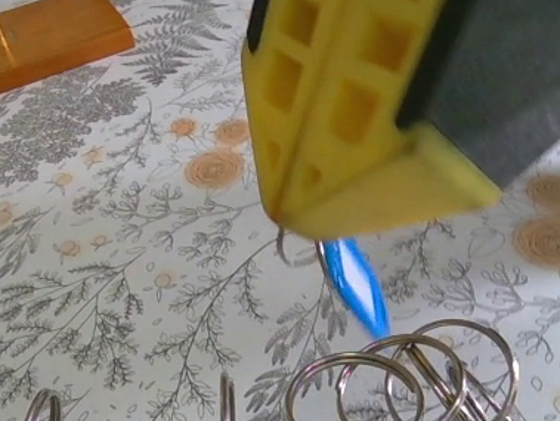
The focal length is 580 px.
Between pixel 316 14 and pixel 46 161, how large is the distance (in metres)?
0.34

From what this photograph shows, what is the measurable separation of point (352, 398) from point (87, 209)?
8.12 inches

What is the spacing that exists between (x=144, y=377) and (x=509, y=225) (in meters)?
0.21

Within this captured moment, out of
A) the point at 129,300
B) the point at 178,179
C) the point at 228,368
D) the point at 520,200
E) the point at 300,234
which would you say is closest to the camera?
the point at 300,234

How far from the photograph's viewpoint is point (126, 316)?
29.7 centimetres

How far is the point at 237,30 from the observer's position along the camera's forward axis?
0.52 metres

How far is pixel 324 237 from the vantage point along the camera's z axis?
0.400ft

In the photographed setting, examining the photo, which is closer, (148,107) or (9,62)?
(148,107)

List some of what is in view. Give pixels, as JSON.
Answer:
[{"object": "blue tag", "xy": [356, 287]}]

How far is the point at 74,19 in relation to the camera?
52.5 cm

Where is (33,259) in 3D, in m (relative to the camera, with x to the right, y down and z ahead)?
(-0.148, 0.029, 0.332)

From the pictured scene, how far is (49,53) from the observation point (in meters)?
0.48

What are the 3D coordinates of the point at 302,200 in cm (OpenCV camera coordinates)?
(0.4, -0.2, 11.3)

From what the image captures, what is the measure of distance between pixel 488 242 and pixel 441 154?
24.1 cm

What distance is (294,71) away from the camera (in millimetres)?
119

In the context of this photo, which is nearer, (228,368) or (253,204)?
(228,368)

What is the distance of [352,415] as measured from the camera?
251mm

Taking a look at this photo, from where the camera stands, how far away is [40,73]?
19.01 inches
